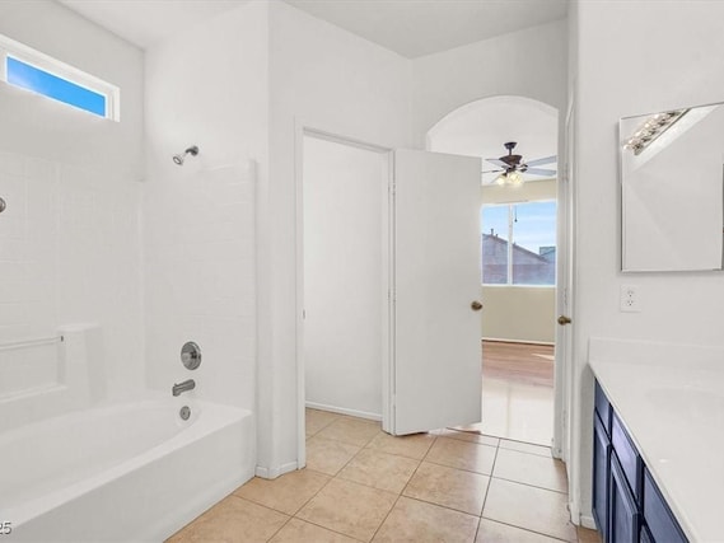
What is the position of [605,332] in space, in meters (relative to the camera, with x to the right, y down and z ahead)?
(1.11, 0.28, 1.89)

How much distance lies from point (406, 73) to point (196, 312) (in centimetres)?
240

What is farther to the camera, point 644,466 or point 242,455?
point 242,455

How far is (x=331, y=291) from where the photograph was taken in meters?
3.54

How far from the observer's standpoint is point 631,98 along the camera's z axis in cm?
184

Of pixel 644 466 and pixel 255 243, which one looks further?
pixel 255 243

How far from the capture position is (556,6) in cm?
261

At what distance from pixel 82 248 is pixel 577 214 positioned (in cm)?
289

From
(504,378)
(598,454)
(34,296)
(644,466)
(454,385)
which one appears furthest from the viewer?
(504,378)

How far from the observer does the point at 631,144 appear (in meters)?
1.83

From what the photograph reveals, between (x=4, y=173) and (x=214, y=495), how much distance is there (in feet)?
6.86

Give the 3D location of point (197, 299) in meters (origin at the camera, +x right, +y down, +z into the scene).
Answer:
(-1.09, 0.18, 2.61)

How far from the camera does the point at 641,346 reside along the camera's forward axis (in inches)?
71.4

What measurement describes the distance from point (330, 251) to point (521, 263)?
4424 mm

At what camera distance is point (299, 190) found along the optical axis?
8.33 ft

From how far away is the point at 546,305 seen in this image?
650 cm

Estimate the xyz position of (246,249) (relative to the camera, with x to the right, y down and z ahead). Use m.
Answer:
(-0.71, -0.13, 2.43)

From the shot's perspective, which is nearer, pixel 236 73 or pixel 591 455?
pixel 591 455

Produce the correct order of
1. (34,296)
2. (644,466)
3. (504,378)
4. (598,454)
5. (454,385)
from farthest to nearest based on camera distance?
(504,378) → (454,385) → (34,296) → (598,454) → (644,466)

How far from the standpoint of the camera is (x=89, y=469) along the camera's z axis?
7.30 ft

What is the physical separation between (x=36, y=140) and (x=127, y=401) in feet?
5.62

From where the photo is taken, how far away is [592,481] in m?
1.95

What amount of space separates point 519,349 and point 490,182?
2.69 m
